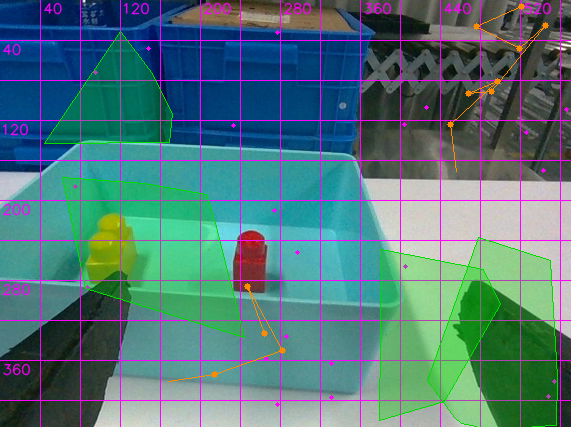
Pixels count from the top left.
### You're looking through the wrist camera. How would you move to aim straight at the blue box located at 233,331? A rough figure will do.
3cm left and 14cm down.

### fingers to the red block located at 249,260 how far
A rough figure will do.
Approx. 27cm.

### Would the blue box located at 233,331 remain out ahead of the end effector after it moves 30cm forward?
Nope.

